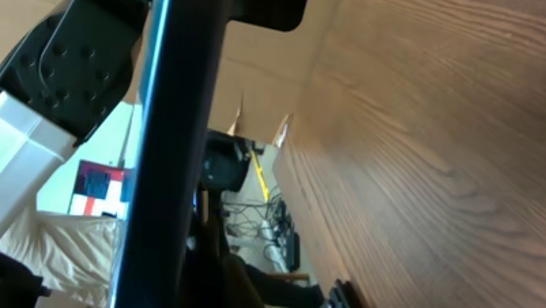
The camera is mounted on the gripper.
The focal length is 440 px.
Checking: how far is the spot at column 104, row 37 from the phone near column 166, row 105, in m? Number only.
0.182

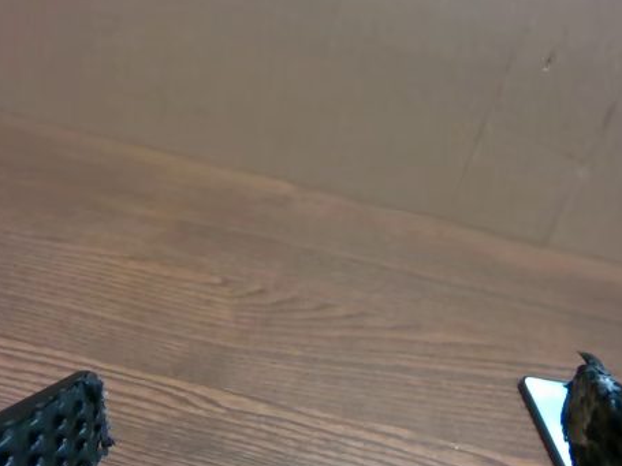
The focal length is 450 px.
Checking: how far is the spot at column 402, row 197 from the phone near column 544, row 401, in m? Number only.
0.339

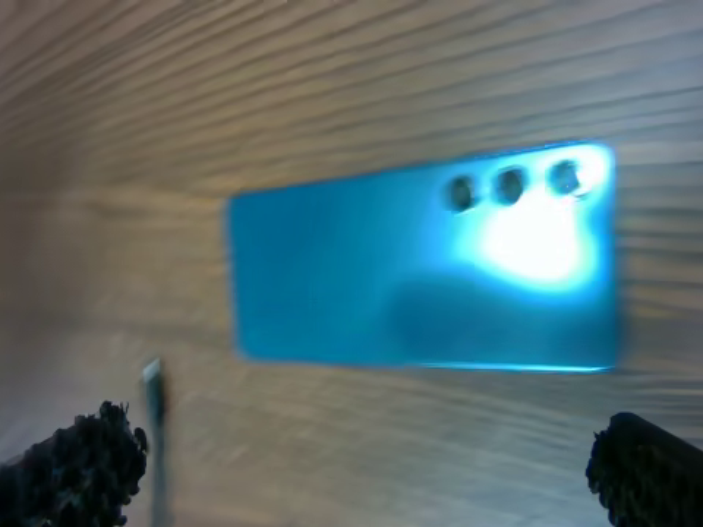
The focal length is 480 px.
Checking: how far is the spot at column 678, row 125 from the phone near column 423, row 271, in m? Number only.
0.093

